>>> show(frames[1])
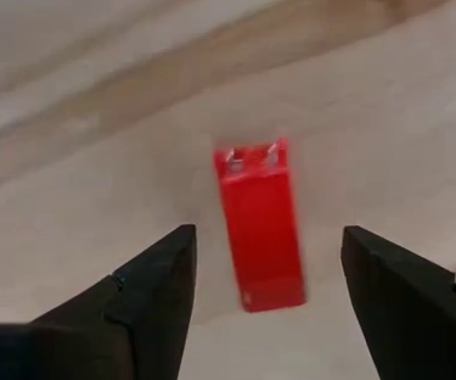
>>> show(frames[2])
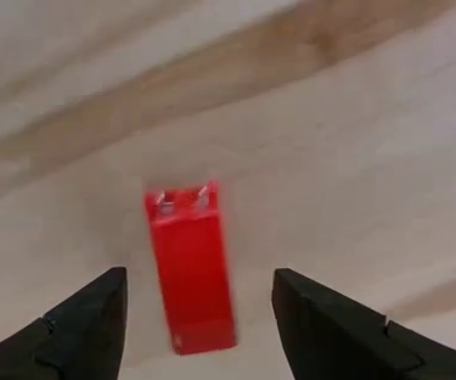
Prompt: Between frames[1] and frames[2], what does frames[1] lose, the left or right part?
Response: Right.

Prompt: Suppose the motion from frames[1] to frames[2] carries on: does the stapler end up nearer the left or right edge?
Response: Left.

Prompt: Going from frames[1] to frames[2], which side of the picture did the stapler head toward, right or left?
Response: Left.

